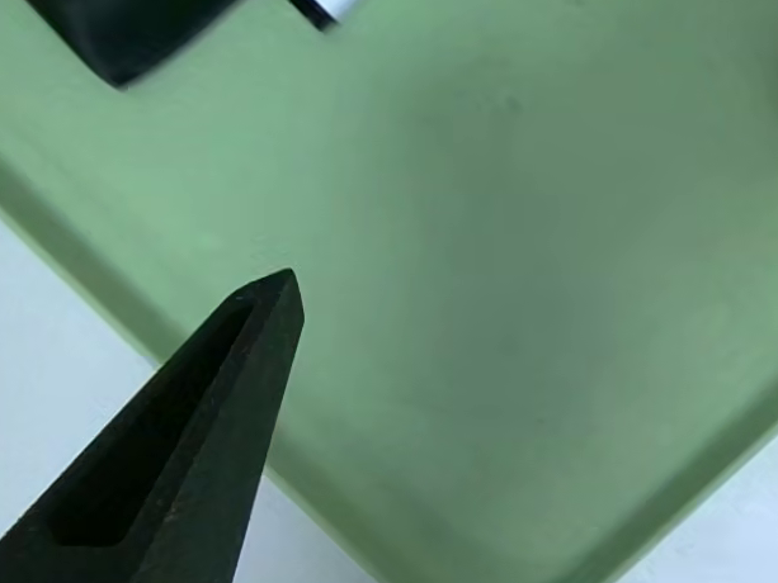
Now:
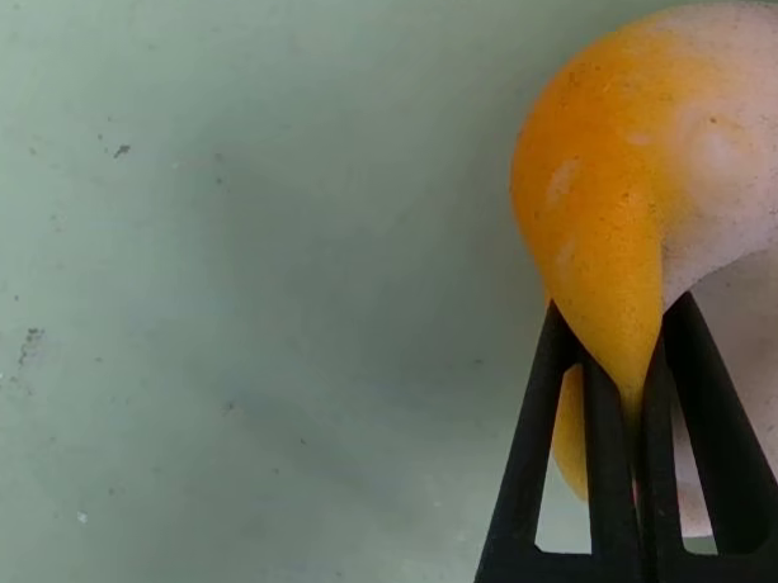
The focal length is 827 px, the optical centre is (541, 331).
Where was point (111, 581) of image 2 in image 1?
[533, 260]
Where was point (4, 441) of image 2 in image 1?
[491, 162]
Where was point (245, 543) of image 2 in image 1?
[614, 244]
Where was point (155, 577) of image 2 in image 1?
[559, 260]
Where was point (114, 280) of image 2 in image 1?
[566, 70]
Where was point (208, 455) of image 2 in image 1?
[602, 183]
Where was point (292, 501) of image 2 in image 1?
[646, 219]
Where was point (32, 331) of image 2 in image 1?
[518, 97]
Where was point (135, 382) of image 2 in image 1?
[568, 132]
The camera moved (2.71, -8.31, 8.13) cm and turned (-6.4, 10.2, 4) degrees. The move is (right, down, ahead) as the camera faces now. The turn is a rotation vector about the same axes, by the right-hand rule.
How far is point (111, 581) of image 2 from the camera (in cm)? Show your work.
In image 1: (533, 260)
Lens distortion: small
Without the rotation = (533, 260) rotated by (6.4, -10.2, -4) degrees = (374, 169)
Disparity in y = 169 - 581 = -412 px
Pixels from centre = 169 - 331 = -162 px
Depth = (focal length * move down - pixels from centre * move ahead) / disparity = (827 * (-8.31) - (-162) * 8.13) / (-412) = (-6872.37 - (-1317.06)) / (-412) = -5555.31 / (-412) = 13.5 cm
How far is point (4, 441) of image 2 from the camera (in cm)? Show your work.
In image 1: (491, 162)
Lens distortion: small
Without the rotation = (491, 162) rotated by (6.4, -10.2, -4) degrees = (320, 66)
Disparity in y = 66 - 441 = -375 px
Pixels from centre = 66 - 331 = -265 px
Depth = (focal length * move down - pixels from centre * move ahead) / disparity = (827 * (-8.31) - (-265) * 8.13) / (-375) = (-6872.37 - (-2154.45)) / (-375) = -4717.92 / (-375) = 12.6 cm
